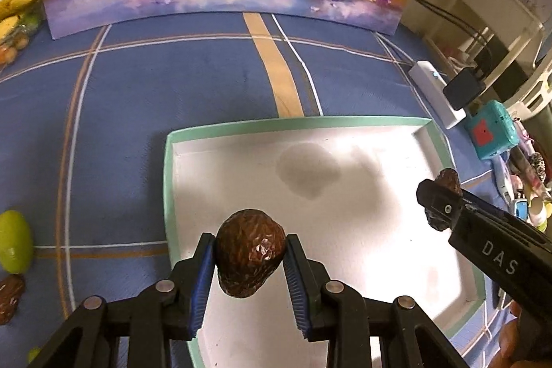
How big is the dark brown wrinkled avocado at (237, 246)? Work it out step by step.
Real size ≈ 3.1 cm
Edge pixels: (218, 229), (271, 275)
Size in the image = √((271 − 218)² + (275 − 229)²) = 70 px
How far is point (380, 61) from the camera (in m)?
0.303
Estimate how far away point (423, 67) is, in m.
0.285
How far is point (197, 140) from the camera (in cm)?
18.0
